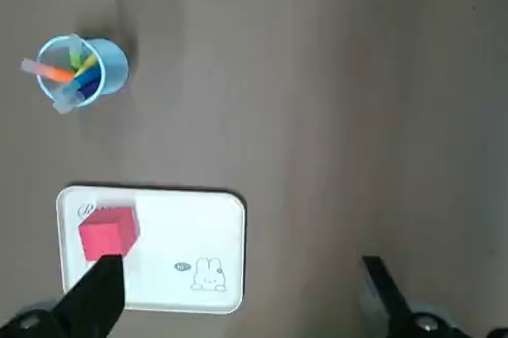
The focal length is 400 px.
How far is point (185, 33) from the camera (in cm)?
59.5
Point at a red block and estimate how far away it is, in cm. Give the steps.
Position in the image: (109, 233)
Edges: (81, 237), (137, 228)
Span in pixels = √((137 − 81)² + (237 − 228)²) = 57 px
Physical span ≈ 8.6 cm
Distance = focal length × physical span ÷ span in pixels = 400 × 8.6 ÷ 57 = 60.4 cm
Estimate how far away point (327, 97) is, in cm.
61.3
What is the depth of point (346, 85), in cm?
60.9
